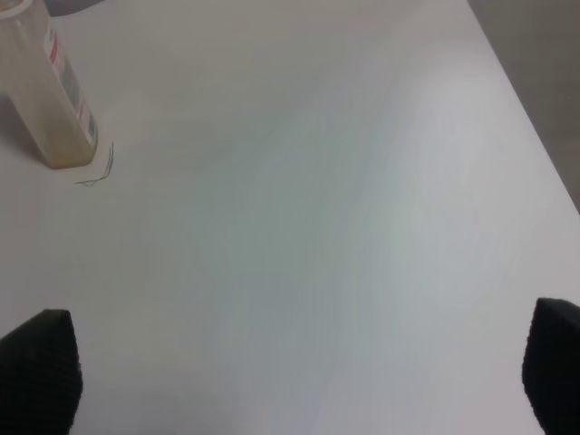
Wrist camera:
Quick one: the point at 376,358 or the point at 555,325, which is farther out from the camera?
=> the point at 376,358
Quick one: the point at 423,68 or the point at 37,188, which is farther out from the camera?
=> the point at 423,68
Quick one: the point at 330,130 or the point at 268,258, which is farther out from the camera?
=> the point at 330,130
